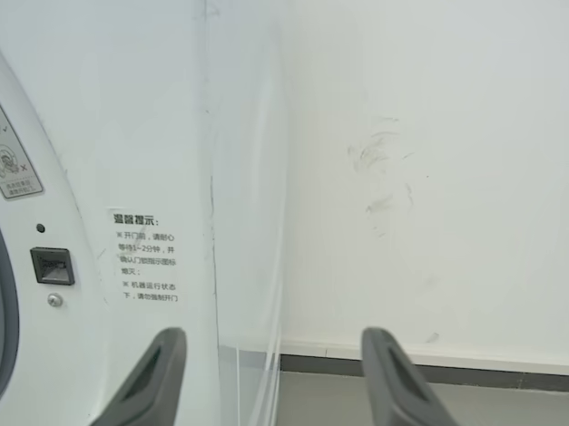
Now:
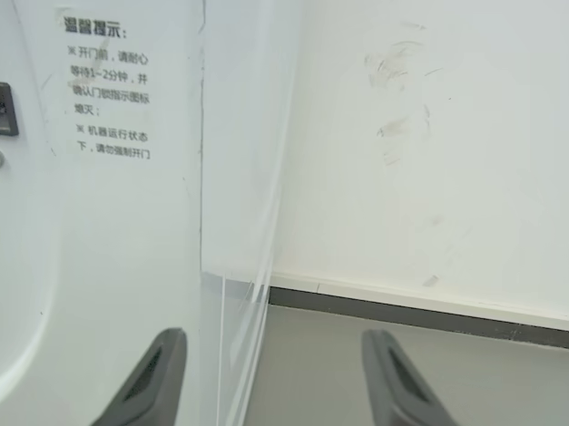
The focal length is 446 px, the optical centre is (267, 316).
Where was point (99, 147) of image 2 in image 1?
[139, 295]
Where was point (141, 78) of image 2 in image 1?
[169, 249]
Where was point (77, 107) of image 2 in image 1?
[123, 270]
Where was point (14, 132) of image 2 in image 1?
[71, 282]
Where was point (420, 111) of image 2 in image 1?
[403, 188]
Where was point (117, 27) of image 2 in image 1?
[151, 218]
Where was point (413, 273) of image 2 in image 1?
[414, 332]
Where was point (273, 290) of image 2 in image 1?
[284, 357]
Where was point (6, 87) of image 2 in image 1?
[66, 251]
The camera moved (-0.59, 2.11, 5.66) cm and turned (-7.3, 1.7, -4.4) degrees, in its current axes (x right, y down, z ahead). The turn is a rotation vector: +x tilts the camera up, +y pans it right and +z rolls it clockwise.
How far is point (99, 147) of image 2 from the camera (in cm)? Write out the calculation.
In image 1: (139, 295)
Lens distortion: small
Corrected for the turn = (139, 295) rotated by (7.3, -1.7, 4.4) degrees = (127, 226)
Parallax in y = 226 - 147 = 79 px
Pixels from centre = 226 - 316 = -90 px
Depth = (focal length * move down - pixels from centre * move ahead) / parallax = (446 * 2.11 - (-90) * 5.66) / 79 = (941.06 - (-509.4)) / 79 = 1450.46 / 79 = 18.4 cm
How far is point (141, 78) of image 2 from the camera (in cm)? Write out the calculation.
In image 1: (169, 249)
Lens distortion: small
Corrected for the turn = (169, 249) rotated by (7.3, -1.7, 4.4) degrees = (160, 181)
Parallax in y = 181 - 78 = 103 px
Pixels from centre = 181 - 316 = -135 px
Depth = (focal length * move down - pixels from centre * move ahead) / parallax = (446 * 2.11 - (-135) * 5.66) / 103 = (941.06 - (-764.1)) / 103 = 1705.16 / 103 = 16.6 cm
